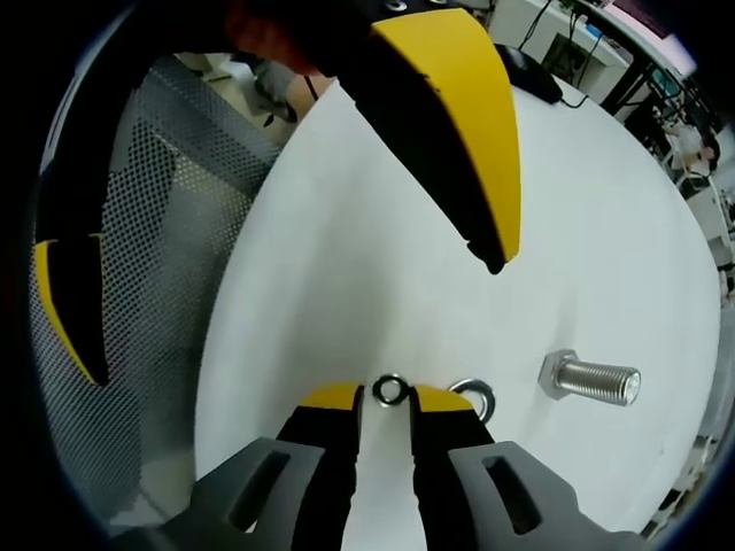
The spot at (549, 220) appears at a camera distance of fourteen centimetres.
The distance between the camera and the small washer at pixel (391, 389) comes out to twelve centimetres.
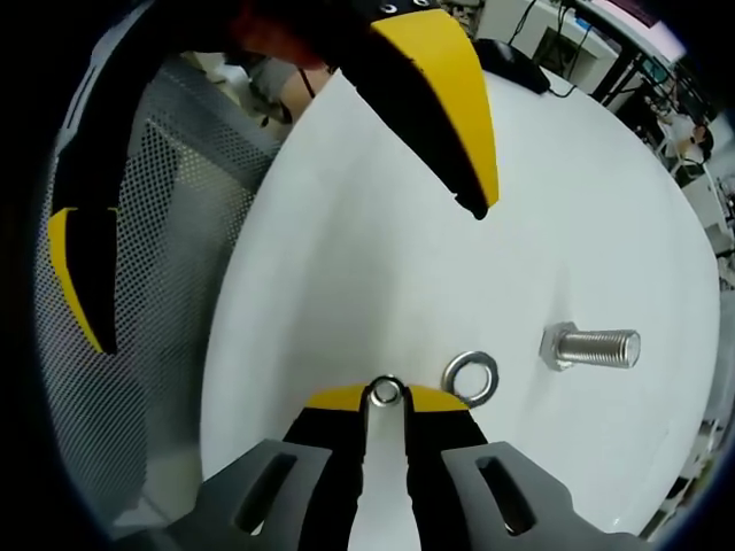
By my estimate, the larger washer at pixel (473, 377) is thirteen centimetres from the camera.
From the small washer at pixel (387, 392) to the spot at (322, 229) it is ten centimetres.
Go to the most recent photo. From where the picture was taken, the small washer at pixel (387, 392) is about thirteen centimetres away.
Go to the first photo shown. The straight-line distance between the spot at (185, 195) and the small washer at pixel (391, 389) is eighteen centimetres.
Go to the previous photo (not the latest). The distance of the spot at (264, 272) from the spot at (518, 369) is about sixteen centimetres.
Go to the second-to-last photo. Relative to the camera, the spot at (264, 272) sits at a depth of fourteen centimetres.
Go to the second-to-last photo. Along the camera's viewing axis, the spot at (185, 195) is twelve centimetres out.
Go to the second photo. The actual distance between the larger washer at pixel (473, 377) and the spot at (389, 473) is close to eight centimetres.
